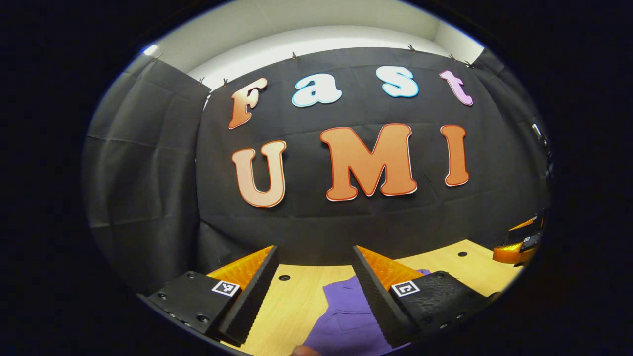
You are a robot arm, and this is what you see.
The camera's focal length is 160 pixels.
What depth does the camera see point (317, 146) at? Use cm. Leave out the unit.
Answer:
60.9
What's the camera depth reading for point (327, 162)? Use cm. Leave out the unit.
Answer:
60.4
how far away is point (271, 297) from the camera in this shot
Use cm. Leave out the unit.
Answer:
44.7
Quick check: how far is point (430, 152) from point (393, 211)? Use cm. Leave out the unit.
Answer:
30.8
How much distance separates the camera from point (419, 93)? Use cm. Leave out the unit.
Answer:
46.1
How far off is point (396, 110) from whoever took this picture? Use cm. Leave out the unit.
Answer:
50.5
